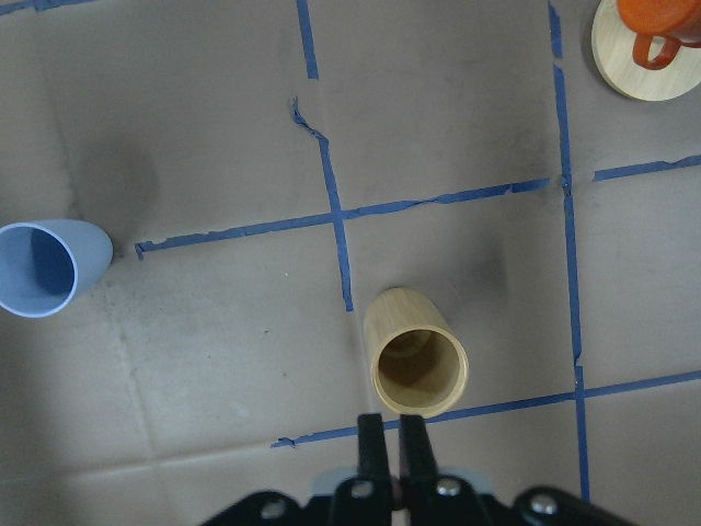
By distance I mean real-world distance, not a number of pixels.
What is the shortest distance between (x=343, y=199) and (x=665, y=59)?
29.6cm

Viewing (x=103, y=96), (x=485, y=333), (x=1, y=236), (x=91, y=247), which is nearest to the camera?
(x=1, y=236)

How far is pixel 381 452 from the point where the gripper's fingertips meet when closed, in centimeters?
2.9

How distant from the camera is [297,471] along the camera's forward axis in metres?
0.57

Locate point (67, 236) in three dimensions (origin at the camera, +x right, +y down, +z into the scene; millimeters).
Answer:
(-241, -19, 419)

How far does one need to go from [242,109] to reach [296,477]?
403 millimetres

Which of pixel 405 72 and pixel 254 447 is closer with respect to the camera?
pixel 405 72

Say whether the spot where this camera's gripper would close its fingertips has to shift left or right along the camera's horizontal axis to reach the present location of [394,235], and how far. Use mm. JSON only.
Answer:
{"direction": "right", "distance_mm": 28}

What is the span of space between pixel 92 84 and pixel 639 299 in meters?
0.59

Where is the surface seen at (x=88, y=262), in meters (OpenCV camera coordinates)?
(-0.230, 0.003, 0.432)

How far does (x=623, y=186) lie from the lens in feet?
1.69

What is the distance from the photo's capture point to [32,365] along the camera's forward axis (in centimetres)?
53.6

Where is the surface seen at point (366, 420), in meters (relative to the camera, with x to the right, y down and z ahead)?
(0.003, 0.048, 0.152)

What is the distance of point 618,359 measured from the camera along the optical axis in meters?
0.56

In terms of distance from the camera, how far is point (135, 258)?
0.52m

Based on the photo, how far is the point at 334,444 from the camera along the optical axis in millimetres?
565

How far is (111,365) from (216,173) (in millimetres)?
236

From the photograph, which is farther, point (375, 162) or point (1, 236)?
point (375, 162)

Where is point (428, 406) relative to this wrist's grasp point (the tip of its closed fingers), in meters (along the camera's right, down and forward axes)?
(0.049, 0.063, 0.265)

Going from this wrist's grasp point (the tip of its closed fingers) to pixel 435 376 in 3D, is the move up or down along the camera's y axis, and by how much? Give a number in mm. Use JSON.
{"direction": "down", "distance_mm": 48}

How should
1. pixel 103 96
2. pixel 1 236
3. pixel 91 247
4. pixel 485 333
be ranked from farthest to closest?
pixel 485 333 > pixel 103 96 > pixel 91 247 > pixel 1 236

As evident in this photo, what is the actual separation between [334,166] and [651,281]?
356 mm

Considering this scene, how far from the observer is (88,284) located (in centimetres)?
43.9

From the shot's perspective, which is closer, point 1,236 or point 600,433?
point 1,236

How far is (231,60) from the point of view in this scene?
1.570 ft

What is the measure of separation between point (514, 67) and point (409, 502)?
45.9 cm

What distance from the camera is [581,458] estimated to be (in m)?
0.58
